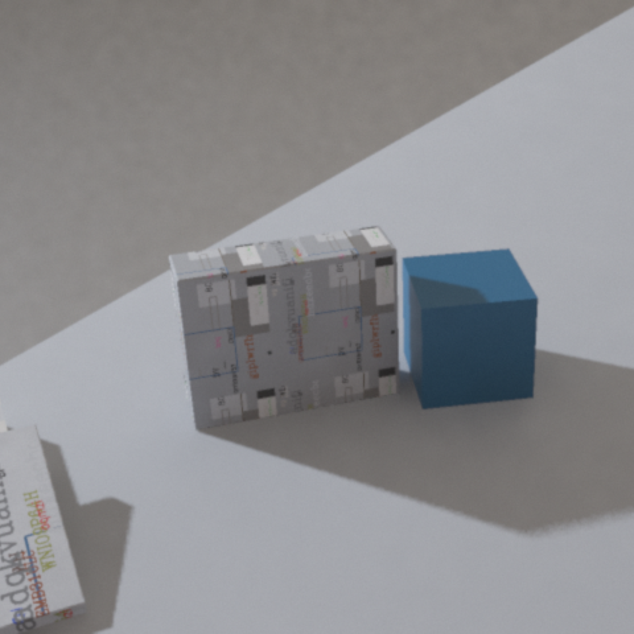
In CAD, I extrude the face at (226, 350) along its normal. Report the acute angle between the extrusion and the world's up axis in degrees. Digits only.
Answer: 90
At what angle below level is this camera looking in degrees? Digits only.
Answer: 29
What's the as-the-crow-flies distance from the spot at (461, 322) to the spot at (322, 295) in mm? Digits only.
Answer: 65
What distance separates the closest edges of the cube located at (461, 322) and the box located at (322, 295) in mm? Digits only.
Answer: 8
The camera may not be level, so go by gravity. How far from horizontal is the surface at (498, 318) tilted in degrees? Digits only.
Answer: 90
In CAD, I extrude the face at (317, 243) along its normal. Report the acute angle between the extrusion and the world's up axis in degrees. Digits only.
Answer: 0
